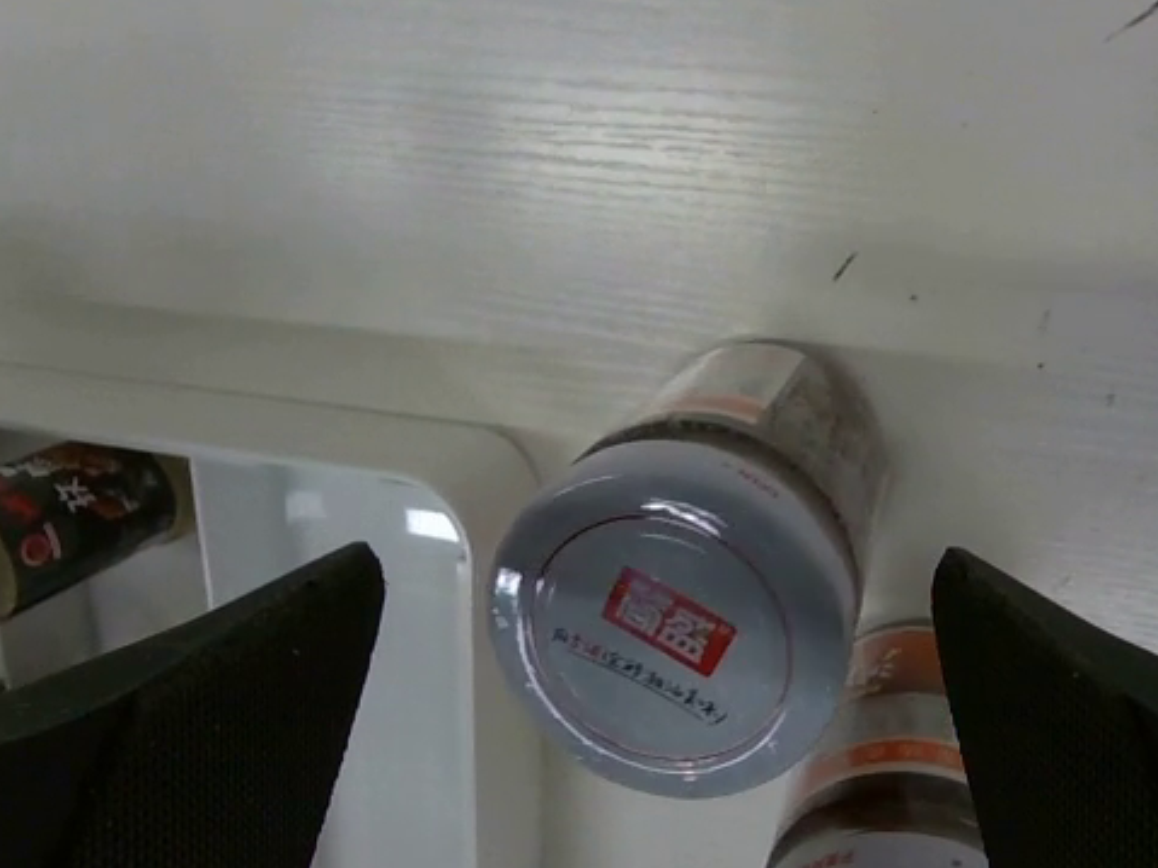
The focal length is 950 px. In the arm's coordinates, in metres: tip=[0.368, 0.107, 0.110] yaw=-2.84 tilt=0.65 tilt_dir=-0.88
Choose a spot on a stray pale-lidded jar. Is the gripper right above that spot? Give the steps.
Stray pale-lidded jar: pixel (673, 615)
Going straight down, the gripper lands at: (653, 567)
Error right in the image ≈ 0.003 m
Error up in the image ≈ -0.008 m
Image right, in the arm's axes = (cos(yaw), sin(yaw)) = (cos(-2.84), sin(-2.84)) = (-0.955, -0.297)
Image up, in the arm's axes = (-sin(yaw), cos(yaw)) = (0.297, -0.955)
Move = error right × image right + error up × image up = 0.003 × (-0.955, -0.297) + (-0.008) × (0.297, -0.955) = (-0.005, 0.007) m
Goal = tip + move = (0.368, 0.107) + (-0.005, 0.007) = (0.363, 0.114) m
Length of the move = √((-0.005)² + 0.007²) = 0.009 m
Lined up (within 0.02 m)? 0.009 < 0.02, so yes
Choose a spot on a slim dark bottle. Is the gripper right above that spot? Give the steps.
Slim dark bottle: pixel (1, 537)
Going straight down, the gripper lands at: (653, 567)
Error right in the image ≈ -0.169 m
Error up in the image ≈ -0.022 m (as if seen from straight overhead; perspective puts the point's pixel above the landing spot)
Image right, in the arm's axes = (cos(yaw), sin(yaw)) = (cos(-2.84), sin(-2.84)) = (-0.955, -0.297)
Image up, in the arm's axes = (-sin(yaw), cos(yaw)) = (0.297, -0.955)
Move = error right × image right + error up × image up = -0.169 × (-0.955, -0.297) + (-0.022) × (0.297, -0.955) = (0.155, 0.071) m
Goal = tip + move = (0.368, 0.107) + (0.155, 0.071) = (0.523, 0.178) m
Length of the move = √(0.155² + 0.071²) = 0.170 m
Lined up (within 0.02 m)? 0.170 ≥ 0.02, so no
